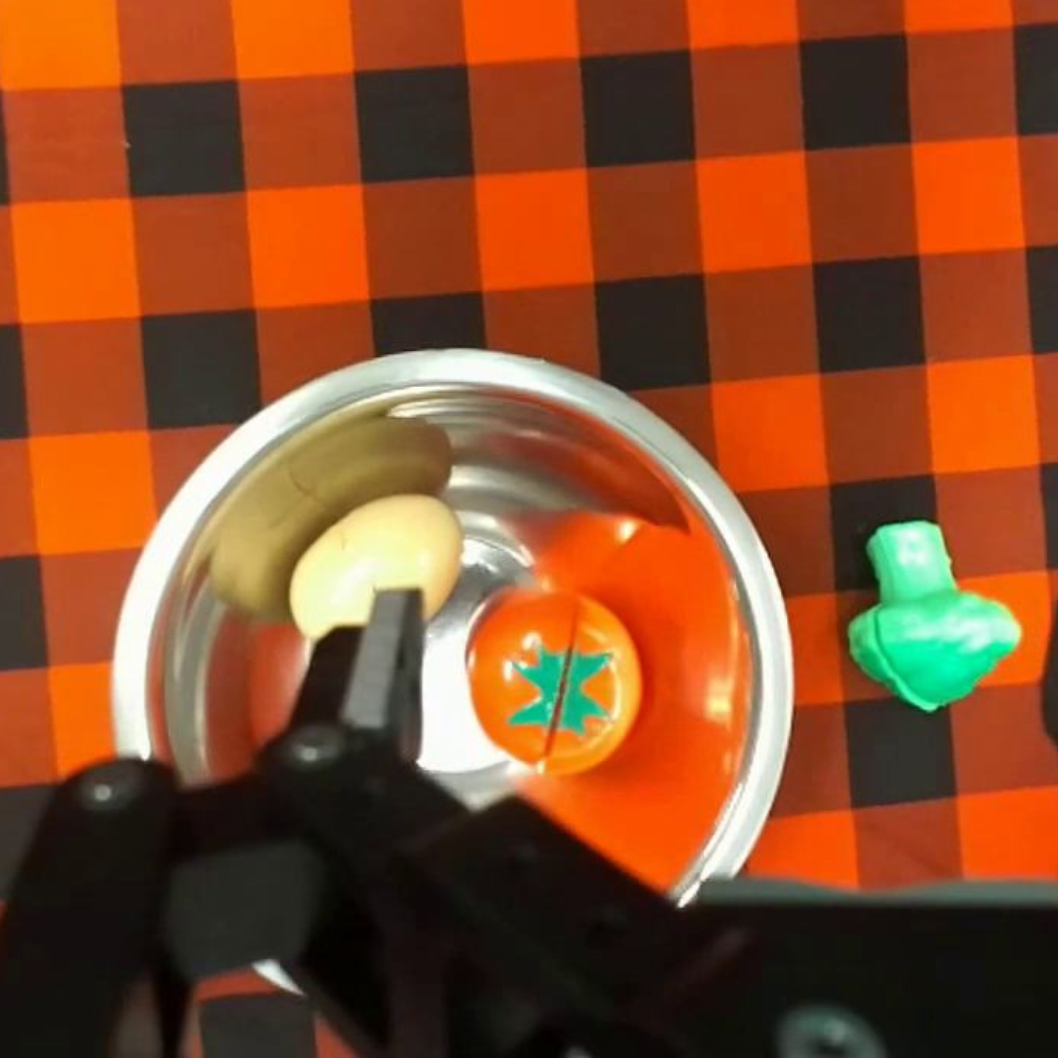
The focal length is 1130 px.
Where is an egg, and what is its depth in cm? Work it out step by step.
Location: (376, 552)
Endpoints: (289, 588), (462, 546)
Size in pixels = √((462 − 289)² + (588 − 546)²) = 178 px
Actual size ≈ 6.2 cm
Distance from the camera = focal length × actual size / size in pixels = 1130 × 6.2 / 178 = 39.4 cm
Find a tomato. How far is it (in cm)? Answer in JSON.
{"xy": [556, 685], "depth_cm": 37.5}
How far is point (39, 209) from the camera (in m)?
0.404
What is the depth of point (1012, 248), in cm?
42.8
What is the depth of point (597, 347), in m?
0.418
